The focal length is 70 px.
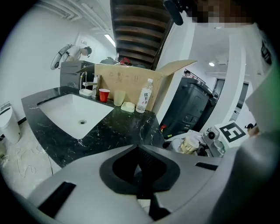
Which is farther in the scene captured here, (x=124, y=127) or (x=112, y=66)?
(x=112, y=66)

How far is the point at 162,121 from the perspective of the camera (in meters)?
0.976

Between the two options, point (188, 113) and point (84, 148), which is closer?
point (84, 148)

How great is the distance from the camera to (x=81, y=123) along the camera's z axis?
0.203 metres

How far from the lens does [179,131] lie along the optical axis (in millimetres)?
863

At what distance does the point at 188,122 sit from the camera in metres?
0.813

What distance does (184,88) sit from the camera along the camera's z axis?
28.46 inches

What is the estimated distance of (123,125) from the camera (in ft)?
0.922

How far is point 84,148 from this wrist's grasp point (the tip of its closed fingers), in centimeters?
16.4

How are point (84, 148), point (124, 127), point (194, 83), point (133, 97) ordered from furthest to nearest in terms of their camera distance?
point (194, 83) → point (133, 97) → point (124, 127) → point (84, 148)

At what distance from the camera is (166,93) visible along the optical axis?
26.19 inches

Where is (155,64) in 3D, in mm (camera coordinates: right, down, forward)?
(551, -1623, 1959)

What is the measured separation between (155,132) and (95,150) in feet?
0.818

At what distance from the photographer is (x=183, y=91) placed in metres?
0.733

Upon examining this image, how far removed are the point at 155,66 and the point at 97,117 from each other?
8.119 feet

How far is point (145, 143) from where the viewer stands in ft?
0.746

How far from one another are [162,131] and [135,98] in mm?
714

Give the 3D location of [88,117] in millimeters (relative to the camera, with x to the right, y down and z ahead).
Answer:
(-223, 24, 250)

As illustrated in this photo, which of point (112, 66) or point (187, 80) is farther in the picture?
point (187, 80)

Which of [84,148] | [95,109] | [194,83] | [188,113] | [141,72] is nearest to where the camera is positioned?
[84,148]

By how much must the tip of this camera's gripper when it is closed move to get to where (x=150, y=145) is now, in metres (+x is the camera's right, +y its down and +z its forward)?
(0.033, 0.069, 0.116)

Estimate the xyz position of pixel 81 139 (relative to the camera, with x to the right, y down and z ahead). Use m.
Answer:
(-0.173, 0.083, 0.151)

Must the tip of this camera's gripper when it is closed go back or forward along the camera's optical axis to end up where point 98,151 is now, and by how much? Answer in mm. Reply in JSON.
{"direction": "forward", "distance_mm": 36}

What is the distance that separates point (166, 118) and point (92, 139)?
0.934m

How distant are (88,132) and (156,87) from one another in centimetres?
44.2

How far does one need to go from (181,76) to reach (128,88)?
572 millimetres

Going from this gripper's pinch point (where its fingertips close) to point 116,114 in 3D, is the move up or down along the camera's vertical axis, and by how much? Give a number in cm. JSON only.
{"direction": "up", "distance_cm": 4.3}
